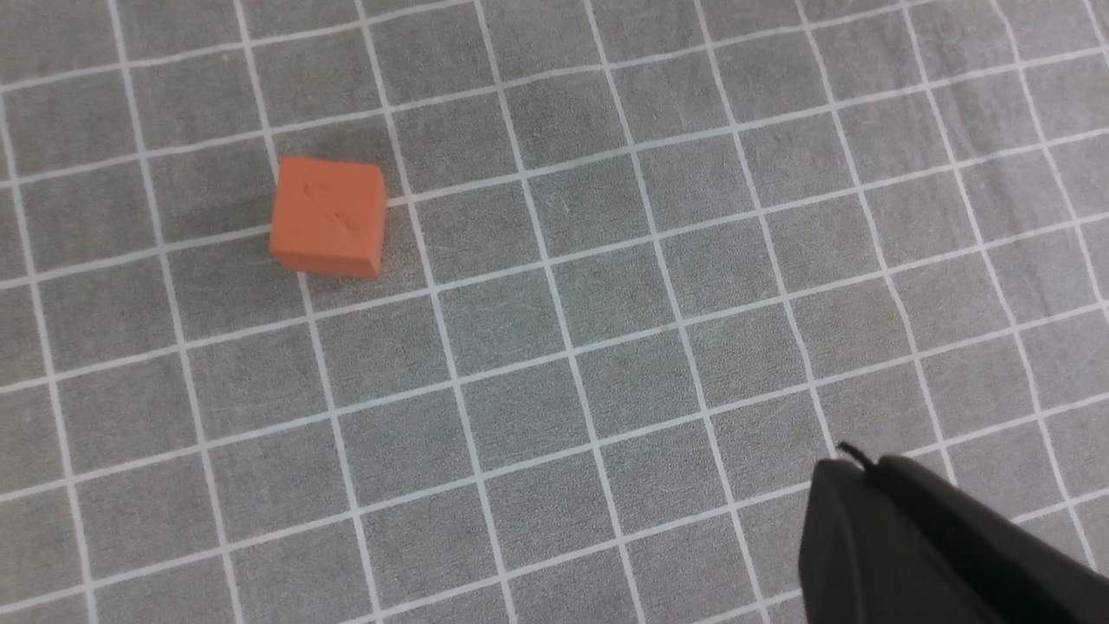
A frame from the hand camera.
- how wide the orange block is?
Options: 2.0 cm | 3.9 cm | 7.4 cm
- 3.9 cm
